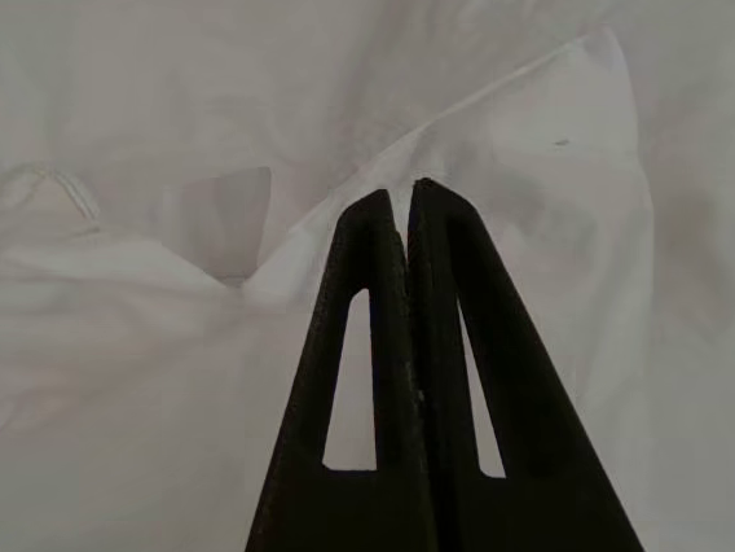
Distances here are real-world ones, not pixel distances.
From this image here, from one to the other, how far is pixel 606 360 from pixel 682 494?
0.06 m

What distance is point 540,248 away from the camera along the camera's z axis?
22.6 centimetres

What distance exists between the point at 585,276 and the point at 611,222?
1.7 centimetres

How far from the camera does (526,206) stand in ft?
0.75

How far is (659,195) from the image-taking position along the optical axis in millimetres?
288

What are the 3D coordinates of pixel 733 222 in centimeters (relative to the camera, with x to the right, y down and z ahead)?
(11.8, -1.8, 27.7)

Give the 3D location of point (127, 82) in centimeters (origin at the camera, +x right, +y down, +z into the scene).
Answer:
(-15.8, -12.7, 54.2)

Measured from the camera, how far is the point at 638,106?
11.98 inches

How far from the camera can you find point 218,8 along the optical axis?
58.5cm

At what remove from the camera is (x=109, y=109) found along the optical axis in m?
0.53

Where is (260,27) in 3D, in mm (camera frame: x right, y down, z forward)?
(-74, -169, 568)

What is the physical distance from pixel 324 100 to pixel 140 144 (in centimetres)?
11.6

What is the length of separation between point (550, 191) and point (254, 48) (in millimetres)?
372

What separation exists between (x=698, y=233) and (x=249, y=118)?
30.8 cm

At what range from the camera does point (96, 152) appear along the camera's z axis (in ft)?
1.67

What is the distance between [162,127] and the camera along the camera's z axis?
20.28 inches

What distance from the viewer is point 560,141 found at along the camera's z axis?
23.4 cm
